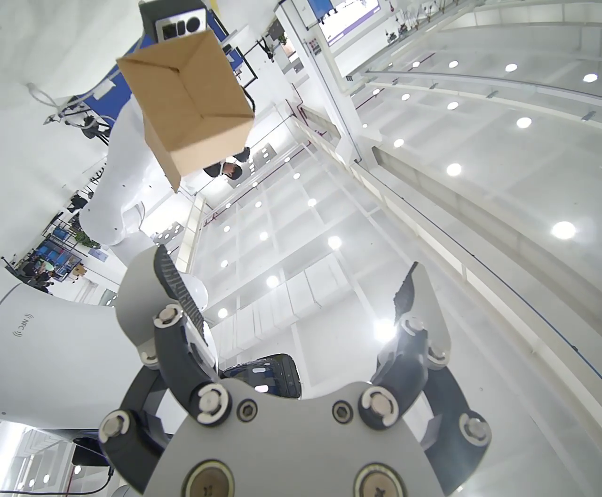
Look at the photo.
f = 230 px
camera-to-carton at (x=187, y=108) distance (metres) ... 0.18
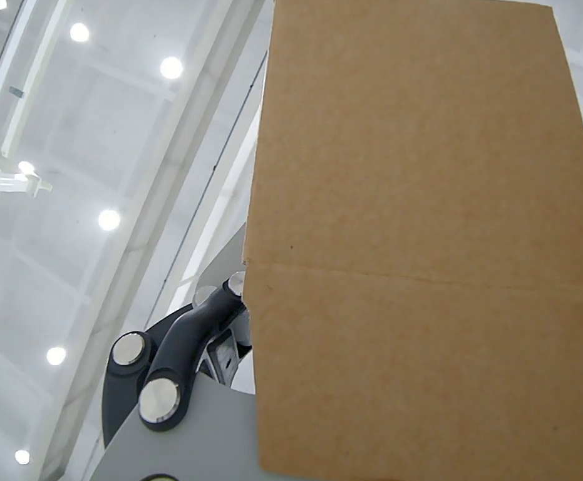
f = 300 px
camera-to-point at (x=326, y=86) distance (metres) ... 0.07
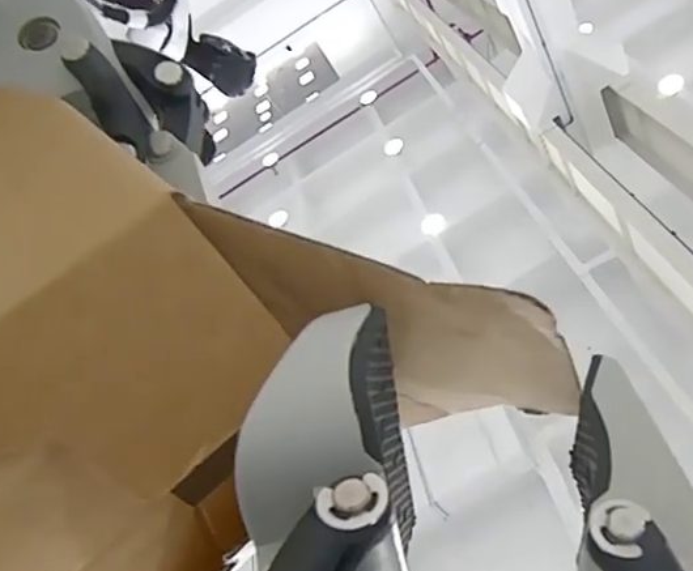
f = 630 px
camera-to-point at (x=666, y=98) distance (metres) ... 5.41
